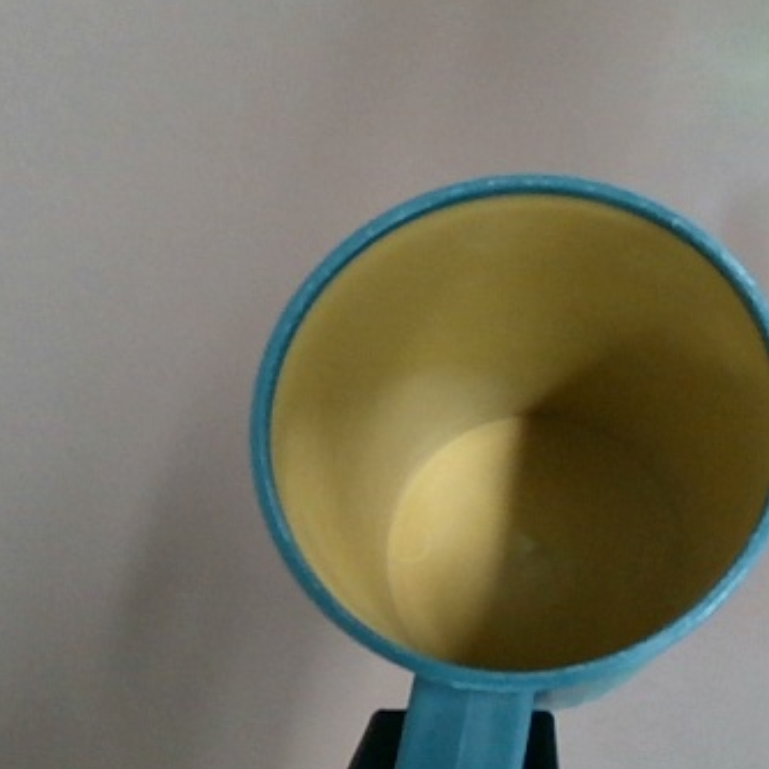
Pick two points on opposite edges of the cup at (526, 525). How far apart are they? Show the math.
Physical span ≈ 6.9 cm
Edge pixels: (278, 325), (671, 643)
Span in the image = √((671 − 278)² + (643 − 325)²) = 506 px
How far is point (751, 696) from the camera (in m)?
0.640
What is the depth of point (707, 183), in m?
0.684
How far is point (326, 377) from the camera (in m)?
0.141
